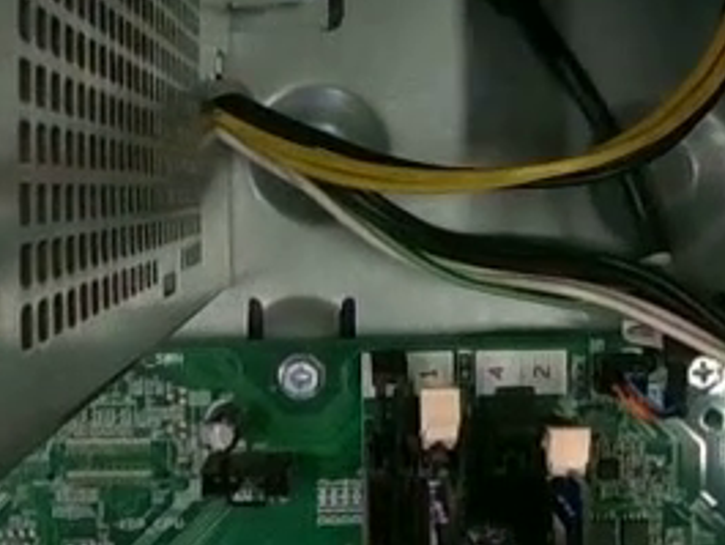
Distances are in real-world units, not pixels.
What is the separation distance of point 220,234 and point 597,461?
0.08 m

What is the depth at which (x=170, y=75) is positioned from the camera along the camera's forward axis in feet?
0.46

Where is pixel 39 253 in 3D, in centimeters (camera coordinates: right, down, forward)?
(-2.3, -0.1, 7.8)

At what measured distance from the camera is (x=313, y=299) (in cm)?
20.6

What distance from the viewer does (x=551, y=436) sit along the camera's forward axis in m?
0.18

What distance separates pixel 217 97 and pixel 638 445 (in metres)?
0.10

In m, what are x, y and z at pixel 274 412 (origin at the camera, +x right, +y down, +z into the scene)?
(-0.016, 0.025, 0.199)

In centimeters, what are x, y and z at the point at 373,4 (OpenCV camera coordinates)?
(0.2, -5.1, 20.4)

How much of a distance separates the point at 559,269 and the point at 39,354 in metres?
0.13

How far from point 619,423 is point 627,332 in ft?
0.06

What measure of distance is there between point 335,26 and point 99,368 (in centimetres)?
12.1

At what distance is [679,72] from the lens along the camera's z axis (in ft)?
0.67

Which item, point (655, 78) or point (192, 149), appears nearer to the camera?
point (192, 149)

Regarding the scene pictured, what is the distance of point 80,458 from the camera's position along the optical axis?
19.9cm

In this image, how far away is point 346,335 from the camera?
8.05 inches

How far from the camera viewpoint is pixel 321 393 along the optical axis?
0.20 meters

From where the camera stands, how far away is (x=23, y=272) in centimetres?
7.4

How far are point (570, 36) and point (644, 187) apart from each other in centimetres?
3.2

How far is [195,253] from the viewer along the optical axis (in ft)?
0.52

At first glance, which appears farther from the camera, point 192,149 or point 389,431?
point 389,431
